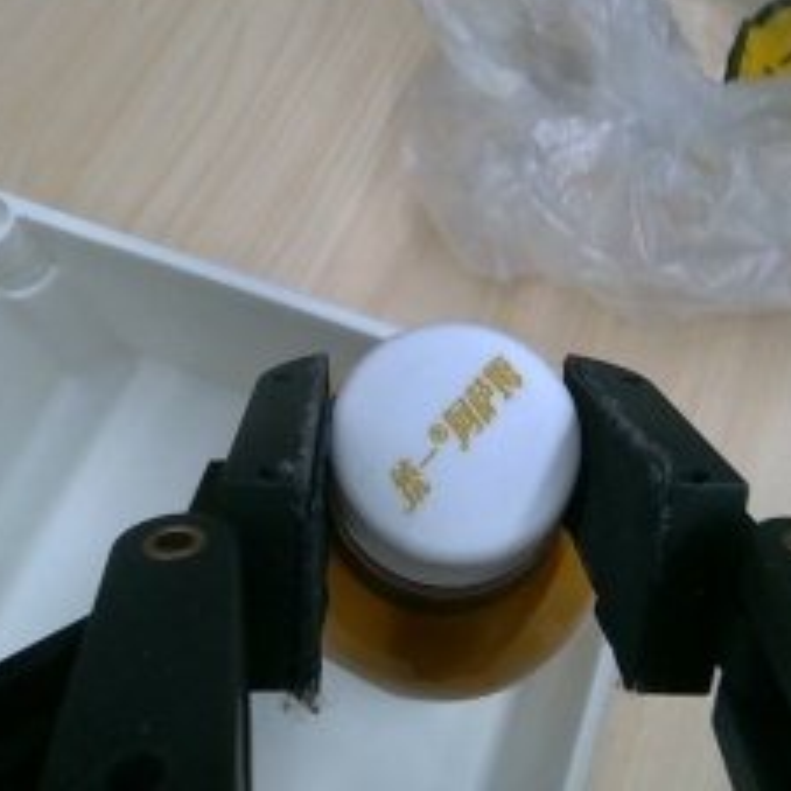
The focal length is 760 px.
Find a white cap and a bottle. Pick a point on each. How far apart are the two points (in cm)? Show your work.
White cap: pixel (456, 449), depth ≈ 8.8 cm
Bottle: pixel (467, 516), depth ≈ 8.5 cm
Difference in the image plane ≈ 0.7 cm
Depth difference = 8.8 - 8.5 = 0.3 cm
Straight-line distance = √(difference in the image plane² + depth difference²) = √(0.7² + 0.3²) = 0.8 cm
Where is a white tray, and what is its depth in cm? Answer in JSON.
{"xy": [19, 425], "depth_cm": 25.5}
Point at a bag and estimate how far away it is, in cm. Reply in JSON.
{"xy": [722, 131], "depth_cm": 24.4}
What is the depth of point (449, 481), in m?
0.086
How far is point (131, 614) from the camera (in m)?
0.061
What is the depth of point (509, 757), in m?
0.221
